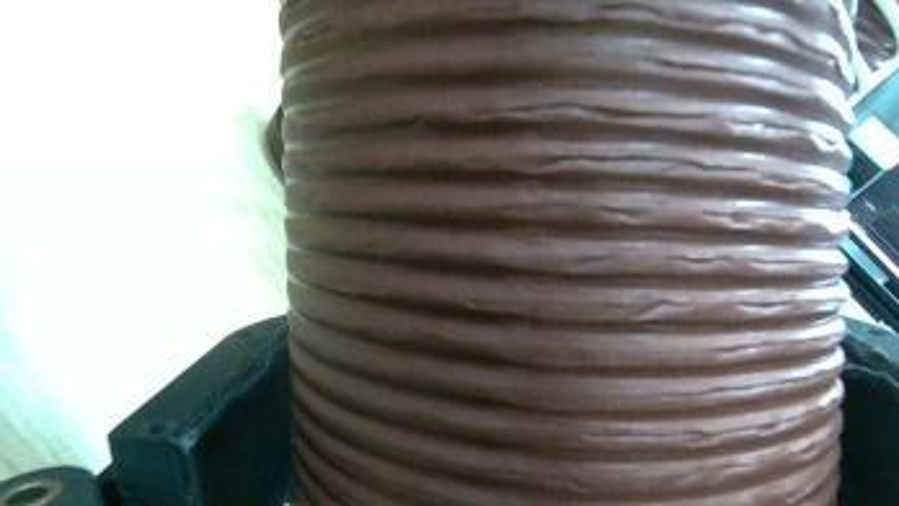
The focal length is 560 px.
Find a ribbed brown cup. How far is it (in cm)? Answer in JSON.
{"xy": [569, 161], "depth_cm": 4.8}
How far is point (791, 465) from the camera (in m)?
0.060
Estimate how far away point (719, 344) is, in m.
0.054
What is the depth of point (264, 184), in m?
0.237
